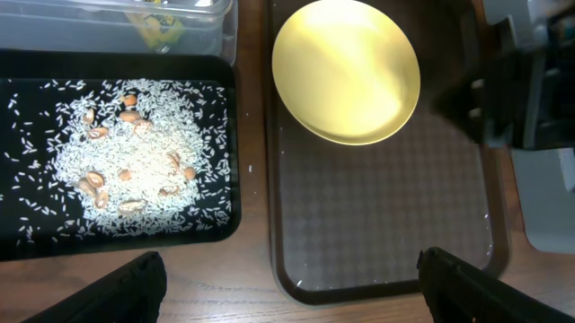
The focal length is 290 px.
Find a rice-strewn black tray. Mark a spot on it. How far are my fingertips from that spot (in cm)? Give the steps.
Where the fingertips would meet: at (286, 265), depth ≈ 9.5 cm
Rice-strewn black tray: at (34, 70), depth ≈ 28.4 cm
Forward = object depth - fingertip depth = 28.4 - 9.5 = 18.9 cm
Right of the fingertips ≈ -25.1 cm
Down from the fingertips ≈ -12.4 cm
Straight-line distance = √(forward² + right² + down²) = √(18.9² + (-25.1)² + (-12.4)²) = 33.8 cm
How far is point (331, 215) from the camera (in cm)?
33.2
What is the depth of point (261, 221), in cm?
31.8
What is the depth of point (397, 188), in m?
0.353
